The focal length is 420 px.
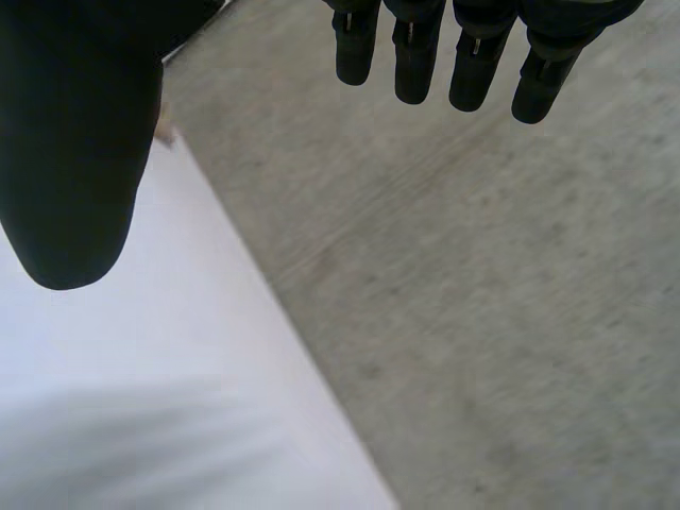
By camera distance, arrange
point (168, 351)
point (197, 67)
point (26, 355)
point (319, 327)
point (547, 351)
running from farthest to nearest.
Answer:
point (197, 67), point (319, 327), point (547, 351), point (168, 351), point (26, 355)

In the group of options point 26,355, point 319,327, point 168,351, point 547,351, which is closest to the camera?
point 26,355

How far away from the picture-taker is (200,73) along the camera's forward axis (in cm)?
88.1

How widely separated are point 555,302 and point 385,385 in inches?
10.24

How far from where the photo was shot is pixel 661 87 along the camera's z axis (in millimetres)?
572

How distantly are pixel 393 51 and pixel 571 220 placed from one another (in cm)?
41.3

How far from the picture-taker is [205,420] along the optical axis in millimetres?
338

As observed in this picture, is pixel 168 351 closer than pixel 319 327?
Yes

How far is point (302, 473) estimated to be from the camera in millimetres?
410

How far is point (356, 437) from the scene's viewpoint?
1.971 feet

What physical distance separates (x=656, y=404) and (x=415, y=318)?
0.303m

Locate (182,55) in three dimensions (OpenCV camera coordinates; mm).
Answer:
(-339, -431, 914)

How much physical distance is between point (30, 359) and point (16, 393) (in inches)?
0.95

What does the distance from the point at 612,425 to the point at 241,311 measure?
478 millimetres

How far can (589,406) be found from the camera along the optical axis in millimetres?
517

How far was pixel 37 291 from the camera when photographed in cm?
28.0

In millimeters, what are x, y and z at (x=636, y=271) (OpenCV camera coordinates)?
(386, 26, 532)

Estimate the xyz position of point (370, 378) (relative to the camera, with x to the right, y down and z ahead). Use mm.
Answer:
(50, 188, 617)

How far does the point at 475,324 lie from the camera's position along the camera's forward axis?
0.584m

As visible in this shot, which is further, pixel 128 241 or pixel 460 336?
pixel 460 336

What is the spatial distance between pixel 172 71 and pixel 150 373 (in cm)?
79.9

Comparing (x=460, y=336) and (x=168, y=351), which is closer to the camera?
(x=168, y=351)

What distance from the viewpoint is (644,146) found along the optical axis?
563 mm
